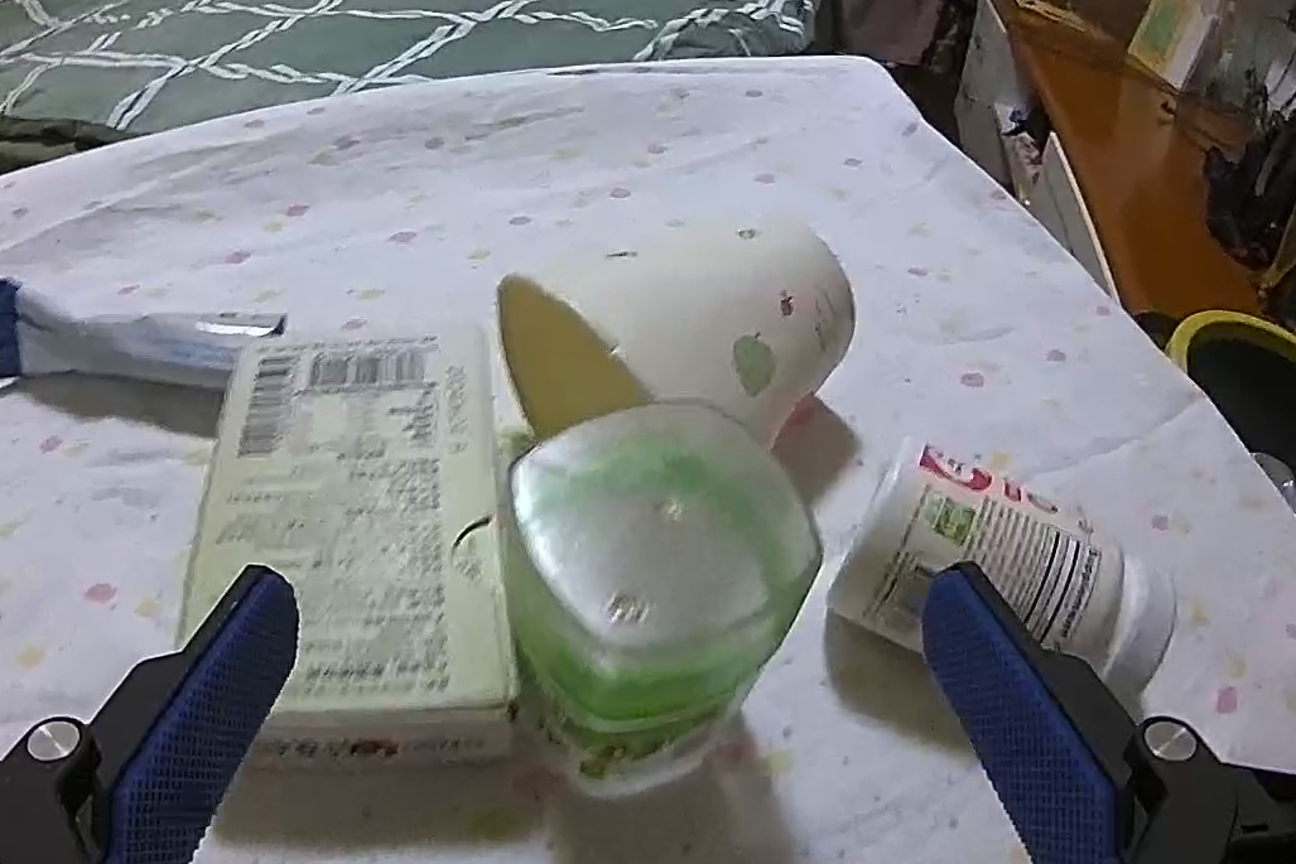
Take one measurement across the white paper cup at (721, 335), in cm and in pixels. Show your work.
Real size ≈ 10.0 cm
Endpoints: (507, 360), (853, 320)
Size in pixels = √((853 − 507)² + (360 − 320)²) = 348 px
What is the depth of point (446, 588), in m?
0.16
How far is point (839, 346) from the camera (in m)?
0.22
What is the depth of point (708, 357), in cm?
18.6
